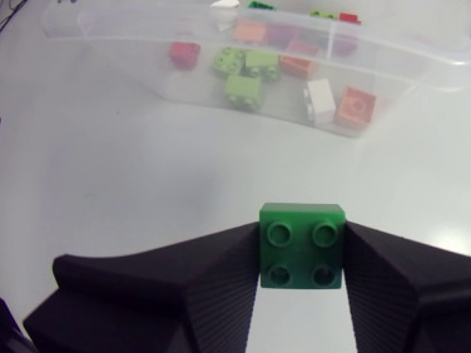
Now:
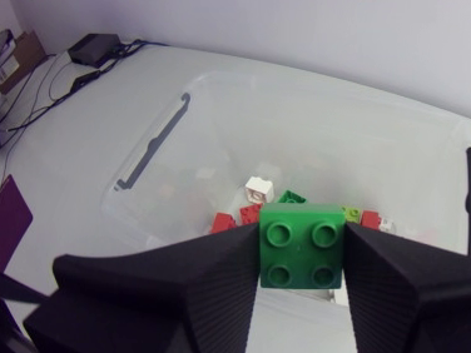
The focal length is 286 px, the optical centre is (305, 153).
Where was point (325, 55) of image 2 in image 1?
out of view
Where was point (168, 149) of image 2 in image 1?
out of view
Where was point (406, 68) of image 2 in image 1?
out of view
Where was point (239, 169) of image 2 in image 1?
out of view
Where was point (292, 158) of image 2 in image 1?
out of view
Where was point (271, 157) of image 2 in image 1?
out of view
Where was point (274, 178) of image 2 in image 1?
out of view
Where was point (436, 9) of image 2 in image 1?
out of view
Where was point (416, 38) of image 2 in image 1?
out of view
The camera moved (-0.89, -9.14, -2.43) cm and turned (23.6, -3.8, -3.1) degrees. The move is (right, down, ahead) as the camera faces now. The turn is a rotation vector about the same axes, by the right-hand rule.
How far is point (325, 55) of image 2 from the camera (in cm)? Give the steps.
Same point in image 1: out of view, so can't triangulate
Depth ~ 54.8 cm
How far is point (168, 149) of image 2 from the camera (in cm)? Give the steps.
Same point in image 1: out of view, so can't triangulate
Depth ~ 26.2 cm
